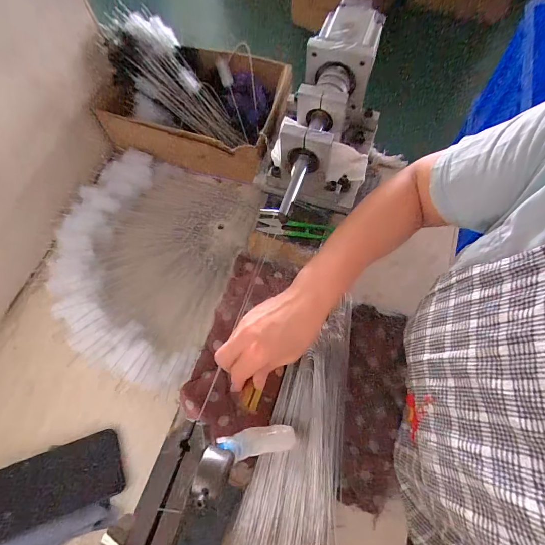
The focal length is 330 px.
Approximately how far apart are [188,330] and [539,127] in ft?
1.389

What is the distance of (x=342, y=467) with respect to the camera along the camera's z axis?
15.23 inches

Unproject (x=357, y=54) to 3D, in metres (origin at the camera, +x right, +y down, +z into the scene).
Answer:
(0.108, -0.275, 0.428)

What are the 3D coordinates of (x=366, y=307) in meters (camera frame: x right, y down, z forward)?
(0.134, 0.051, 0.461)

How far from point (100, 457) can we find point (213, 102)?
0.558m

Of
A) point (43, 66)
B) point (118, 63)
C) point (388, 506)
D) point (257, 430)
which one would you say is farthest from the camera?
point (118, 63)

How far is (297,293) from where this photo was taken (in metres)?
0.328

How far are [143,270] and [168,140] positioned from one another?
20.8 centimetres

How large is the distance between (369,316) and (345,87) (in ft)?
1.011

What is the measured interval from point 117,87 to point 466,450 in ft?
2.149

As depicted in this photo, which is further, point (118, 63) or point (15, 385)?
point (118, 63)

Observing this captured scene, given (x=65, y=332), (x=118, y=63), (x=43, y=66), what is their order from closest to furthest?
(x=65, y=332)
(x=43, y=66)
(x=118, y=63)

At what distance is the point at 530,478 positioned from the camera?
0.184 m

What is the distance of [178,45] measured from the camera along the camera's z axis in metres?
0.569

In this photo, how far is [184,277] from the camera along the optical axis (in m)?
0.493

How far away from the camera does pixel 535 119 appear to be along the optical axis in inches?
9.58

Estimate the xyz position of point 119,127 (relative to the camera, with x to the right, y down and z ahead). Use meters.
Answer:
(-0.246, -0.230, 0.542)

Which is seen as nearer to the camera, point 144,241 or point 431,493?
point 431,493

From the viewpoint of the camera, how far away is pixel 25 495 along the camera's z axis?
0.372 metres

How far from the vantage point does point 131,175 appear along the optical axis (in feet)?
1.793

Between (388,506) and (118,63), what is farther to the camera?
(118,63)

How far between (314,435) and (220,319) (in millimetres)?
178

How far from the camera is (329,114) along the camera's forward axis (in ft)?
1.382
